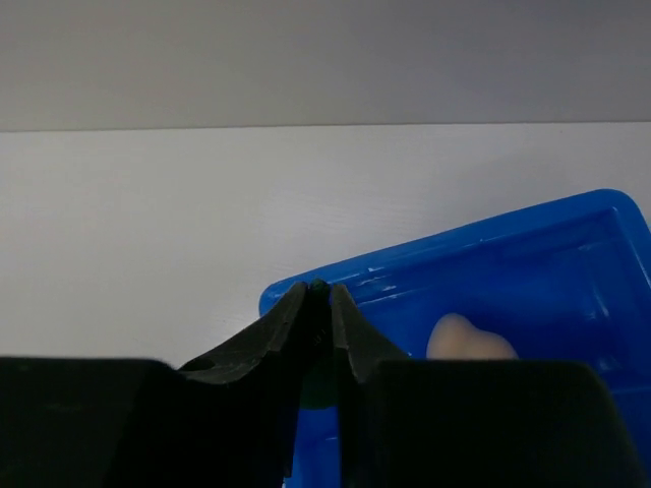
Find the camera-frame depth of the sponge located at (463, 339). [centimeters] The sponge located at (463, 339) sits about 23.9 cm away.
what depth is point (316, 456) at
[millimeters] 224 mm.
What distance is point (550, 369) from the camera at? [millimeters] Maybe 33 mm.
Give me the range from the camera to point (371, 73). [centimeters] Its depth is about 26.6 cm.
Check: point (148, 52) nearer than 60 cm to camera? yes
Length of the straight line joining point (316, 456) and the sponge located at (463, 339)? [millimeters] ~109 mm
